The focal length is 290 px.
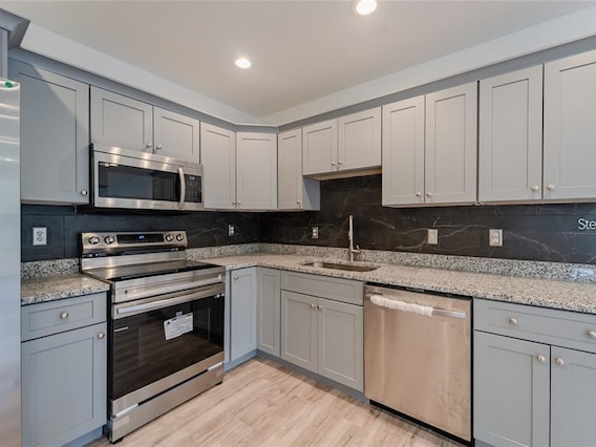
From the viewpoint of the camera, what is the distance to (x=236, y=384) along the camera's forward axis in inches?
92.1

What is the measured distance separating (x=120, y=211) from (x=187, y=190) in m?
0.54

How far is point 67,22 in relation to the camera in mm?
1929

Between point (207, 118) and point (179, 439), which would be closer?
point (179, 439)

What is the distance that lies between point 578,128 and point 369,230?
5.20ft

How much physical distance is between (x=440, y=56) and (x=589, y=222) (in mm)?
1594

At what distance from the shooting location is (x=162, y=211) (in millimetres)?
2510

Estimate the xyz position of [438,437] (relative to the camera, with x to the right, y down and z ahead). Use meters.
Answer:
(0.87, 1.32, 1.75)

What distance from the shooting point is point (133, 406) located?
5.98 feet

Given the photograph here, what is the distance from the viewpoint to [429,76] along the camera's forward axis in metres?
2.36

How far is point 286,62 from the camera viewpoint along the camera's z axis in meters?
2.35

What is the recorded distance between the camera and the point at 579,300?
1.37 metres

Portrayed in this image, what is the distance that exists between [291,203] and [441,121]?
153 cm

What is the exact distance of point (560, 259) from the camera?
6.04 feet

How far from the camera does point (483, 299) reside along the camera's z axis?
1574 mm

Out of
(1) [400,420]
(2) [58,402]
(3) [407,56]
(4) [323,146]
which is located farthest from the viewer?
(4) [323,146]

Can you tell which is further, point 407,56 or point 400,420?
point 407,56

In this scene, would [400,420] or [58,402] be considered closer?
[58,402]

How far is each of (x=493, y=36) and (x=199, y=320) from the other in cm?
301

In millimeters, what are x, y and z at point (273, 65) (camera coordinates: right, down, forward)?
(-204, -1322, 2400)

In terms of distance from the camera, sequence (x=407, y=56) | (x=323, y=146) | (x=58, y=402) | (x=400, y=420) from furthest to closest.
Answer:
(x=323, y=146) → (x=407, y=56) → (x=400, y=420) → (x=58, y=402)

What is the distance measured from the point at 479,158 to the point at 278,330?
6.82 ft

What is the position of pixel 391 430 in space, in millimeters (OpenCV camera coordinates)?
(602, 1325, 1815)
